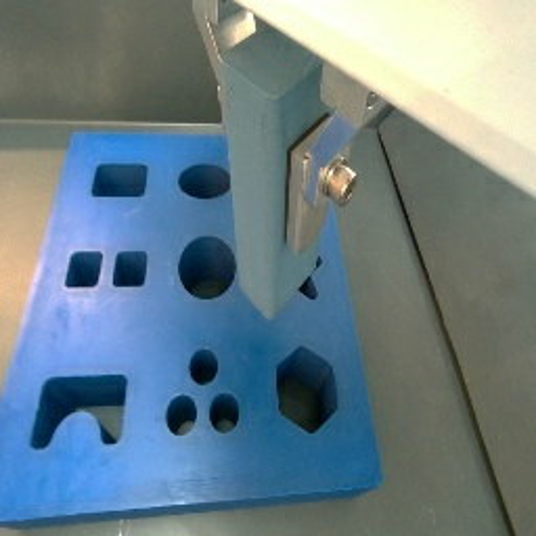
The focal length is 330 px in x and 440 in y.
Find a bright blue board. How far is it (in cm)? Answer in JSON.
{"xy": [118, 313], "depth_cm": 22.3}
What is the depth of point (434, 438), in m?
0.259
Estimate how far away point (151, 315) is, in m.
0.225
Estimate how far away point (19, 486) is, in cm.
17.6
